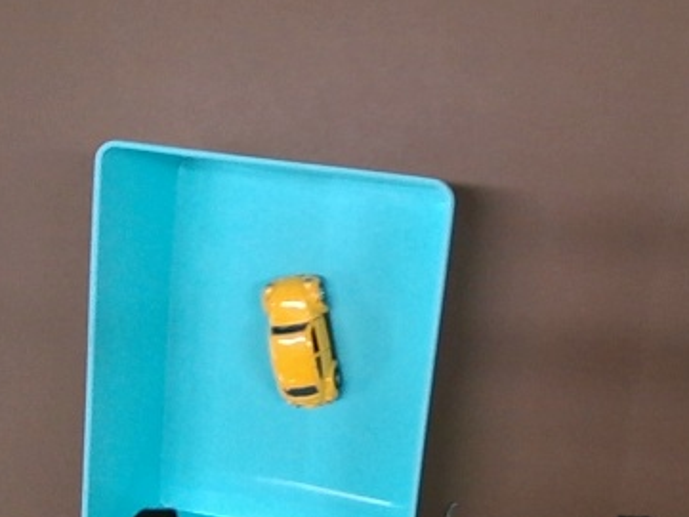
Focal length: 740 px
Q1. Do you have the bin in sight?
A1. yes

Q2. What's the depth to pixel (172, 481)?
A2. Roughly 25.8 inches from the viewpoint.

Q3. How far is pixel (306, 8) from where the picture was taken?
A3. It's about 22.7 inches away.

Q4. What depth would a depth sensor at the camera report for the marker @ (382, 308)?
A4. I can't find the marker in this picture.

